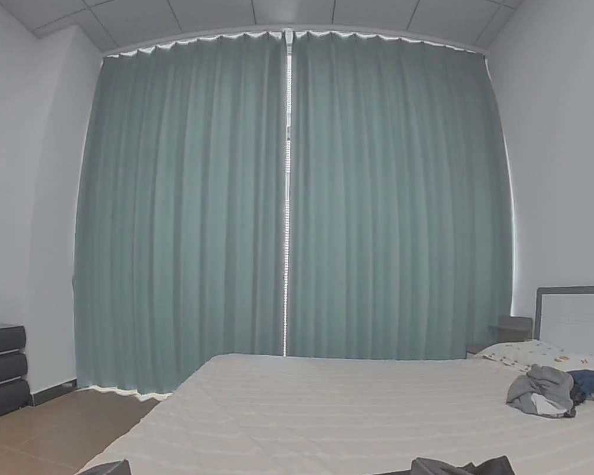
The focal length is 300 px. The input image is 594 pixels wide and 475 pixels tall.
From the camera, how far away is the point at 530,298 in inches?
71.18

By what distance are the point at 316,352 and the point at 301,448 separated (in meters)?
1.427

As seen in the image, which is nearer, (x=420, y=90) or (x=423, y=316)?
(x=423, y=316)

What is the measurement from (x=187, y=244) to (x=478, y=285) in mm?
2090

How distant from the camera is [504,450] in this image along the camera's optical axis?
0.501 metres

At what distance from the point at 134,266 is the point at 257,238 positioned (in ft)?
3.002

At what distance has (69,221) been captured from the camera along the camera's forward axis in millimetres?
1987

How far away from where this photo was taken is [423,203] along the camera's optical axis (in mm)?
2125

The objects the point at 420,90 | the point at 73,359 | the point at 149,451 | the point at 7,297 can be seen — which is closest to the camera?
the point at 149,451

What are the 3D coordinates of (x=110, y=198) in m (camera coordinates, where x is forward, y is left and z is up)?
(2.117, 1.393, 0.359)

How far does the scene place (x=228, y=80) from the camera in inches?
90.77

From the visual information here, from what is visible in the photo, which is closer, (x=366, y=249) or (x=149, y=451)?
(x=149, y=451)

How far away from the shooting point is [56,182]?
73.60 inches

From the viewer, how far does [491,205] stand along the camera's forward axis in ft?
7.006

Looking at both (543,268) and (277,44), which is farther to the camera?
(277,44)

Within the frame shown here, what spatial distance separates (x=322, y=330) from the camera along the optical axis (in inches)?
76.82

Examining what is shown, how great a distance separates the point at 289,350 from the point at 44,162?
7.080 feet

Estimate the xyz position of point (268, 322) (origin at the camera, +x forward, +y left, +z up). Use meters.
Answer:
(1.953, 0.189, -0.557)

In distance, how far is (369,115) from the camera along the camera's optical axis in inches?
88.67

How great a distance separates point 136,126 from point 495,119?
9.249 ft

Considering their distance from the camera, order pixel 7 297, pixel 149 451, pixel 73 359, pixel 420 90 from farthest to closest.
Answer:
pixel 420 90 > pixel 73 359 > pixel 7 297 > pixel 149 451

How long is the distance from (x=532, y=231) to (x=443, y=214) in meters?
0.636

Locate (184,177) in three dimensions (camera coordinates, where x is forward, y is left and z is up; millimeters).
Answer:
(2147, 796, 458)
